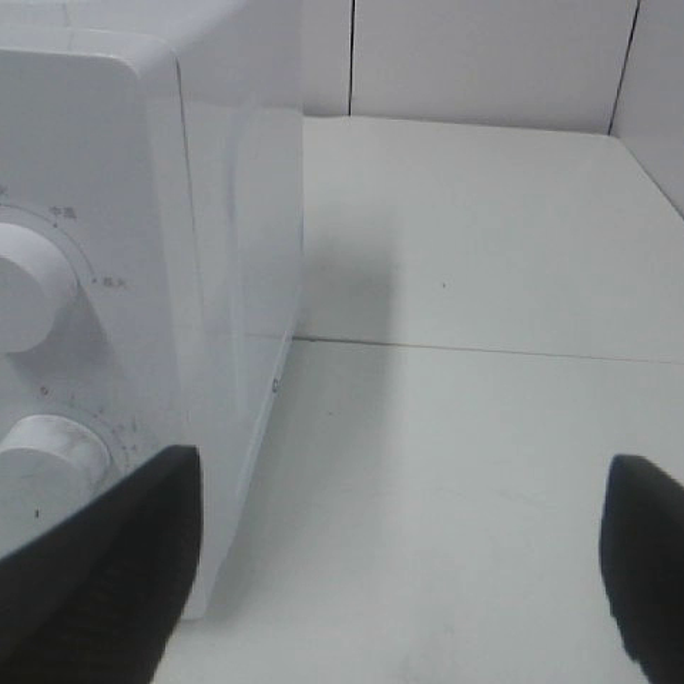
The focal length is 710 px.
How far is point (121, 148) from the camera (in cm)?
20.5
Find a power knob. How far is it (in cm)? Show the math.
Position in the image: (14, 281)
Endpoints: (15, 224), (15, 352)
Size in the image = 352 − 224 = 128 px
Actual size ≈ 3.9 cm
Depth = focal length × actual size ÷ size in the image = 710 × 3.9 ÷ 128 = 21.6 cm
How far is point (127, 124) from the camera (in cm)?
20.2
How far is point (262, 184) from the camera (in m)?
0.364
